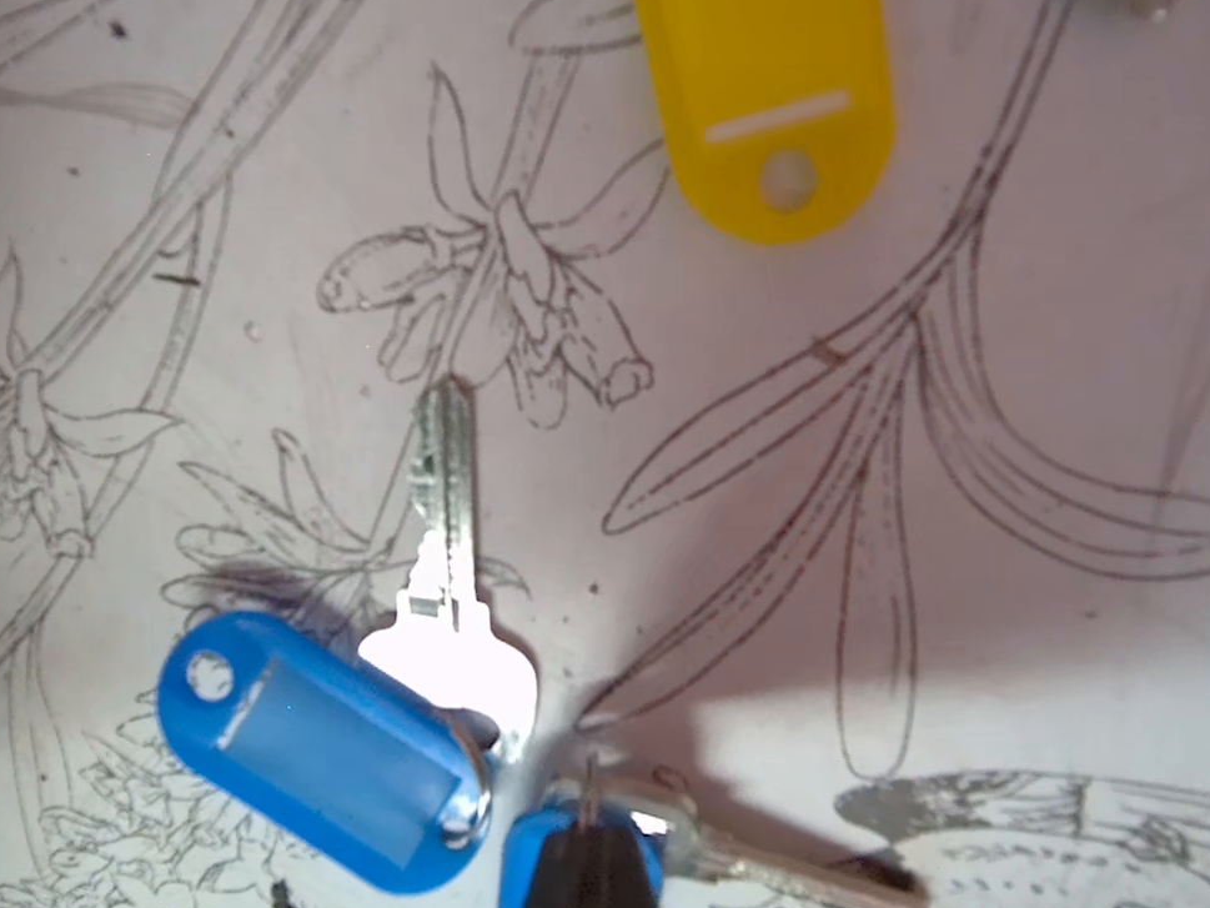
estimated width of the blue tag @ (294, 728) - 2.3 cm.
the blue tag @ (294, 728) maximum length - 4.9 cm.
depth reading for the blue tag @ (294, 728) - 11.4 cm.
